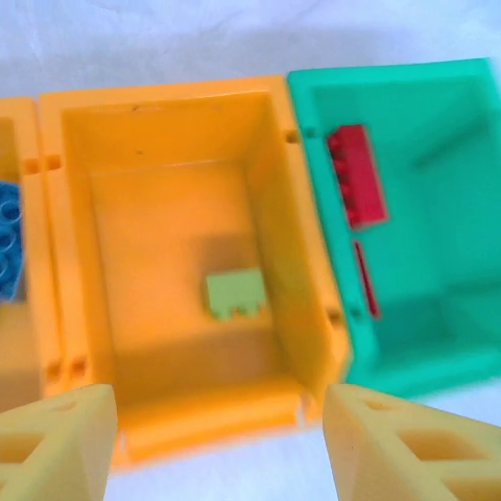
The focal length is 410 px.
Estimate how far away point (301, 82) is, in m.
0.206
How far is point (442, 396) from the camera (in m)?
0.266
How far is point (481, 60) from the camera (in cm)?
22.4
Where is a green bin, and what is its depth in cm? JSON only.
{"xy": [410, 73], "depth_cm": 21.7}
